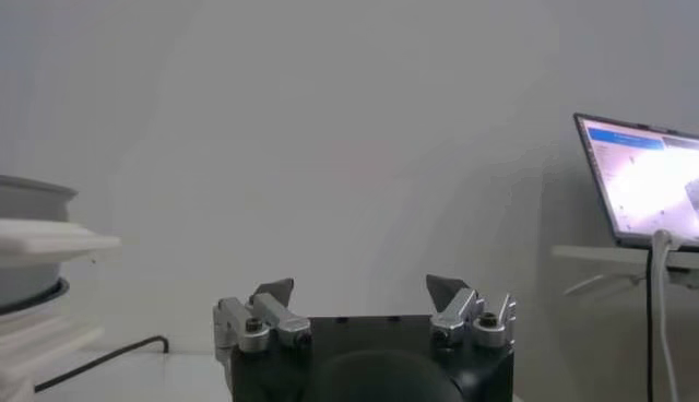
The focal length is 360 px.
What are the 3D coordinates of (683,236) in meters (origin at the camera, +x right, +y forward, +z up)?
(0.544, 0.585, -0.047)

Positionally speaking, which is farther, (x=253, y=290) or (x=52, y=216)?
(x=253, y=290)

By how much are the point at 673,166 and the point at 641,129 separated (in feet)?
0.280

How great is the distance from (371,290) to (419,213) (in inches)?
6.17

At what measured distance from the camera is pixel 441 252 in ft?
2.092

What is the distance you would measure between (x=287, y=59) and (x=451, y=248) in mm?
431

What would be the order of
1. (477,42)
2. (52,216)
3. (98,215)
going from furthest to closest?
1. (477,42)
2. (98,215)
3. (52,216)

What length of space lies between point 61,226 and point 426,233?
52.2cm

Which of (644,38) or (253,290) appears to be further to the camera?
(644,38)

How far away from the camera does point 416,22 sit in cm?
64.5

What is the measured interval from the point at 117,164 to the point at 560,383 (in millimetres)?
850

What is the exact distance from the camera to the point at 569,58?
712mm

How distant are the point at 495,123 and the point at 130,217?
2.117ft

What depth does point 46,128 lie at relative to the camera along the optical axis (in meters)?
0.527

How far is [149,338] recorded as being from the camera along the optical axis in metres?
0.546

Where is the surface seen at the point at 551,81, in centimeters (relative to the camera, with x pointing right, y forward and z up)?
(39.2, 70.2, 24.8)

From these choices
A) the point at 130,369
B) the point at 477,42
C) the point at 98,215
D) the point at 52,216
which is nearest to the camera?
the point at 52,216

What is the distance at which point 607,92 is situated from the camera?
72.8cm

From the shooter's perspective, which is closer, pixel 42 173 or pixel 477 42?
pixel 42 173

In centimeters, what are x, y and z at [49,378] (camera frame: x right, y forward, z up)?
(-36.5, 43.1, -20.6)

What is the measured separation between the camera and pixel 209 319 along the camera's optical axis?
563 mm

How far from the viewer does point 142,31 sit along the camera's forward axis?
0.555 metres

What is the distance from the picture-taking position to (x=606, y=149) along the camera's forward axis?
0.620 m
